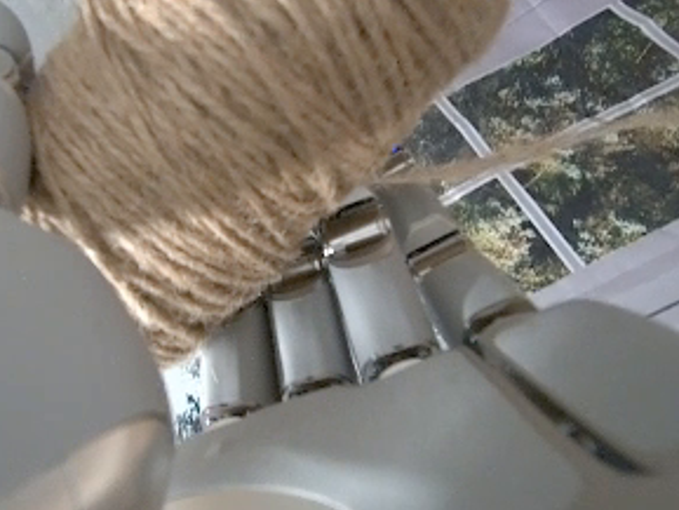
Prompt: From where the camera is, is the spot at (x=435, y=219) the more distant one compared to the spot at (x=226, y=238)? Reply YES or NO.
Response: YES

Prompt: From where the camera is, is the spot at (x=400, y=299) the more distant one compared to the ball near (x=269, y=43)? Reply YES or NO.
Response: YES

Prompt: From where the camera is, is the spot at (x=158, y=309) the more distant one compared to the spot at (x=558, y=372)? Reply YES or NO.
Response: YES

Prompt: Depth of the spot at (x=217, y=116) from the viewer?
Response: Estimated at 8.5 cm.

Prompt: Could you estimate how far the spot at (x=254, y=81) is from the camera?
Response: Roughly 8.4 cm from the viewpoint.

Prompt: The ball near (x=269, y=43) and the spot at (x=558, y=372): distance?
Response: Around 6.0 cm, point to point.

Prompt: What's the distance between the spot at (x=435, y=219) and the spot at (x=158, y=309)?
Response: About 6.2 cm apart.

